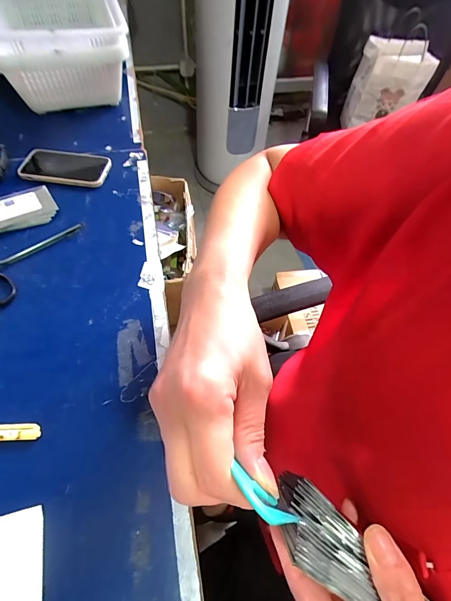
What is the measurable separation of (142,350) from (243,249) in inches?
8.98

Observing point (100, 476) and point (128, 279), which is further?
point (128, 279)

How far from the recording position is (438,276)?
0.207 metres

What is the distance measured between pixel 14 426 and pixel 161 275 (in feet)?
0.836

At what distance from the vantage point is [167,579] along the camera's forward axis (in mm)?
291

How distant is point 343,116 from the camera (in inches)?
52.18

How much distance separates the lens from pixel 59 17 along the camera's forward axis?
0.811 metres

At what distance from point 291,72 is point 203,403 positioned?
2.274 metres

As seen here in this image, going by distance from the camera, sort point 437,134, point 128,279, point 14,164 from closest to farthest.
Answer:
point 437,134 < point 128,279 < point 14,164

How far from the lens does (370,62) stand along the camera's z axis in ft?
3.743

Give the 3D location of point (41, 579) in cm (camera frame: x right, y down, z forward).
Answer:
(-16.8, 25.4, 29.2)

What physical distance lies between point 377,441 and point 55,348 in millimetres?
375

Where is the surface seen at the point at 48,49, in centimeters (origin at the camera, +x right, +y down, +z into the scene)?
(-33.8, -48.0, 60.1)

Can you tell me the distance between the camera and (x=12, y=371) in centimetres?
38.8

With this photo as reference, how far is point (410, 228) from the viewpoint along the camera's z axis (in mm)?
224

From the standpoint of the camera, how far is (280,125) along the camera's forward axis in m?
2.084

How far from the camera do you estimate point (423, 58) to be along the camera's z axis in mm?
1085

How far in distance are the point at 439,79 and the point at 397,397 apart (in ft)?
5.094

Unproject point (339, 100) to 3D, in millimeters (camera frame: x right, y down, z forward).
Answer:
(588, -1037, 1638)

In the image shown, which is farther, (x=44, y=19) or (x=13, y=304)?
(x=44, y=19)

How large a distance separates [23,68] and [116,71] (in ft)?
0.570

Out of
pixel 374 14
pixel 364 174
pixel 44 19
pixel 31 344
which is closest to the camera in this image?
pixel 364 174

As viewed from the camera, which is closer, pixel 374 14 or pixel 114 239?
pixel 114 239
